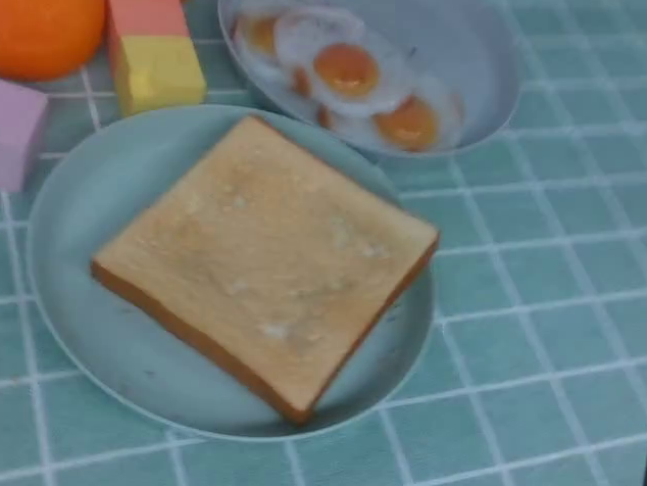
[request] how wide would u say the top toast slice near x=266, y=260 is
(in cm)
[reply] about 11.7 centimetres
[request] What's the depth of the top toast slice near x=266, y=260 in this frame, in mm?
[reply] about 424 millimetres
